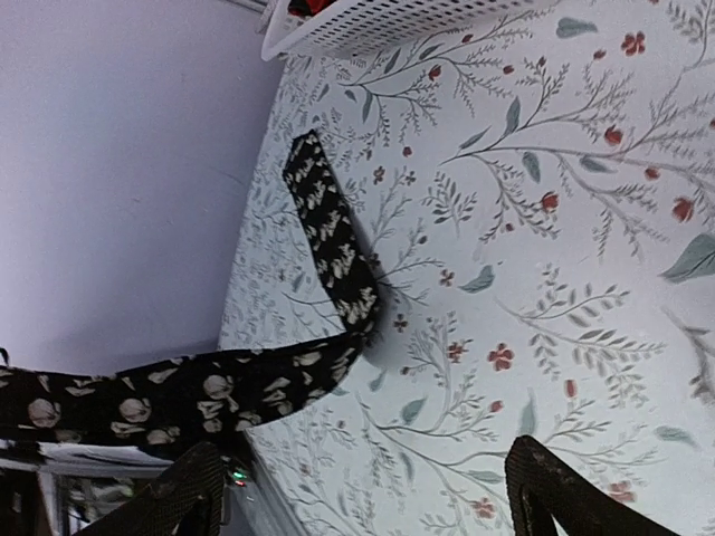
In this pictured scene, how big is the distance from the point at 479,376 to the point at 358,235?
180 mm

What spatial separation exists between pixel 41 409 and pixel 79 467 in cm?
62.1

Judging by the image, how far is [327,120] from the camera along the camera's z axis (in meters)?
0.45

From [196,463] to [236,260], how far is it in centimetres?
61.9

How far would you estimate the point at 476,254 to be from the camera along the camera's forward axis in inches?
9.26

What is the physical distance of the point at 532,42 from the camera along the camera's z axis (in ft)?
0.69

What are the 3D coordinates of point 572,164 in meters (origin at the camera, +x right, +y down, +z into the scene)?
(0.118, -0.056, 0.184)

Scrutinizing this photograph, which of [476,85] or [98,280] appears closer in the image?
[476,85]

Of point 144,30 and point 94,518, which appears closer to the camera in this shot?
point 144,30

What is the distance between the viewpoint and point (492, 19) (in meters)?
0.24

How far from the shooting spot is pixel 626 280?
0.15 m

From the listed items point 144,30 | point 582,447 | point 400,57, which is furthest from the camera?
point 144,30

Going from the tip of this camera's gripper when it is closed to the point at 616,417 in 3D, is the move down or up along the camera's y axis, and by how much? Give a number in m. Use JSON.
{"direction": "down", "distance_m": 0.020}

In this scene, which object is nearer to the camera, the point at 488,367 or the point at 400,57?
the point at 488,367

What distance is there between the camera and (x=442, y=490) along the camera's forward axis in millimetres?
221

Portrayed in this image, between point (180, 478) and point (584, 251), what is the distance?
0.20 meters

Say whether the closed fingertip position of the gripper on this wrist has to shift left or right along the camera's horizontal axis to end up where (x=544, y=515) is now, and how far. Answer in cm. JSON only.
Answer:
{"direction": "right", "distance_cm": 4.6}

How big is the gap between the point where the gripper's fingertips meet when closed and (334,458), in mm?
268

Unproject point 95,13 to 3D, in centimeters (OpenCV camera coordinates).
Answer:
(-48.2, -46.0, 47.4)

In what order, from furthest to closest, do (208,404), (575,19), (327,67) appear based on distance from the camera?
(327,67) > (208,404) > (575,19)

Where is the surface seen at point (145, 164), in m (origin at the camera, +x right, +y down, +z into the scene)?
(-0.391, -0.185, 0.608)

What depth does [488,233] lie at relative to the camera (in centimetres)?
22.9

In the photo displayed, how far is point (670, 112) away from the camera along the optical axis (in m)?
0.14

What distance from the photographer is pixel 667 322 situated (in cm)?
13.2

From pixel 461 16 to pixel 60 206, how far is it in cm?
68.9

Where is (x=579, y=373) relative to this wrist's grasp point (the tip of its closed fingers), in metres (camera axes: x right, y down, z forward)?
(0.110, 0.002, 0.072)
